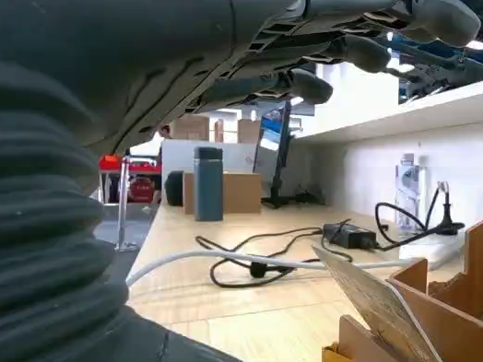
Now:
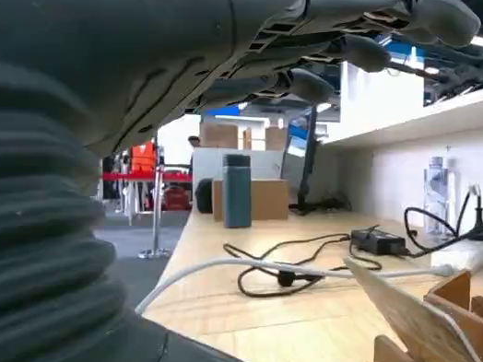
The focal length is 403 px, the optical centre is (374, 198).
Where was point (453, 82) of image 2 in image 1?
[424, 82]
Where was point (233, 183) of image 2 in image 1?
[205, 176]
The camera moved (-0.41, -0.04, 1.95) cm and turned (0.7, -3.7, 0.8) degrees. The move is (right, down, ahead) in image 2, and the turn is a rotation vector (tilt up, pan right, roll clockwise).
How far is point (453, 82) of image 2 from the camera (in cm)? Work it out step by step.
Match in image 1: (424, 82)
Lens distortion: small
Without the rotation = (424, 82) rotated by (-0.7, 3.7, -0.8) degrees = (449, 85)
Parallax in x = 449 - 453 = -4 px, too small to triangulate
Estimated depth ≈ 64.5 cm
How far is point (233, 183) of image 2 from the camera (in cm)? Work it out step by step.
Match in image 1: (205, 176)
Lens distortion: small
Without the rotation = (205, 176) rotated by (-0.7, 3.7, -0.8) degrees = (235, 184)
Parallax in x = 235 - 233 = 2 px, too small to triangulate
Estimated depth ≈ 103.2 cm
